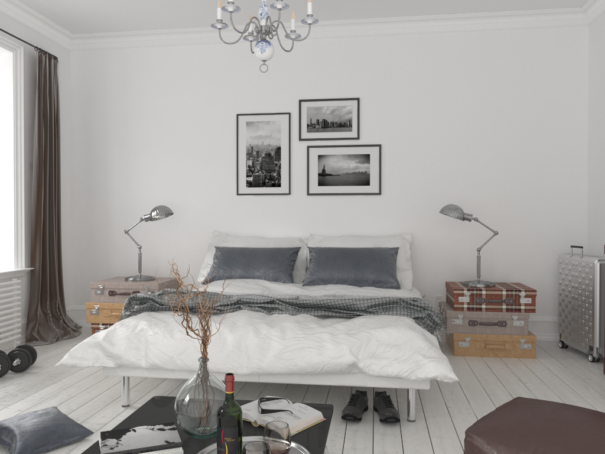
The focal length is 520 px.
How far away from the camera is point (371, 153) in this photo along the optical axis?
16.6 ft

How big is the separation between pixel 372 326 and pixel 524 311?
6.26ft

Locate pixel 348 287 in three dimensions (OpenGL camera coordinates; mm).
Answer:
(385, -509, -4403)

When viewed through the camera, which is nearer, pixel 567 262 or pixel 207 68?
pixel 567 262

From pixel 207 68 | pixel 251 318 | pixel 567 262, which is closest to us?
pixel 251 318

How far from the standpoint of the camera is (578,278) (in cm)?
427

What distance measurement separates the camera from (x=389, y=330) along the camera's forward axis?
287cm

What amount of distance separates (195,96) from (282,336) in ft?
10.7

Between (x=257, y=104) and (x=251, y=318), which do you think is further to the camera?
(x=257, y=104)

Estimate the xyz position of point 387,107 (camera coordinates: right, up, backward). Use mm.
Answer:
(823, 1147, -5048)

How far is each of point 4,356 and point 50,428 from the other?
1.48 metres

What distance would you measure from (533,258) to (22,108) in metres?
4.88

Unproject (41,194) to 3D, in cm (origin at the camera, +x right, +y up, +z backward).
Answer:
(-241, 30, -484)

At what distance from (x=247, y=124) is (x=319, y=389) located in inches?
112

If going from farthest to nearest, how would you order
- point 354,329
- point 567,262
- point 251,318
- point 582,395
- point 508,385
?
1. point 567,262
2. point 508,385
3. point 582,395
4. point 251,318
5. point 354,329

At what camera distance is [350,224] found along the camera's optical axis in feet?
16.8

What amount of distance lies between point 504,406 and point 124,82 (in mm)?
4802

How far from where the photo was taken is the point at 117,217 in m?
5.44

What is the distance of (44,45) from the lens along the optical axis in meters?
5.07

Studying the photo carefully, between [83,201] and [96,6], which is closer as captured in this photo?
[96,6]

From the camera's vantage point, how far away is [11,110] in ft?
15.4

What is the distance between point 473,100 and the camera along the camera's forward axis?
4936mm

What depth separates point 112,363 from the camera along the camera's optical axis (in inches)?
117
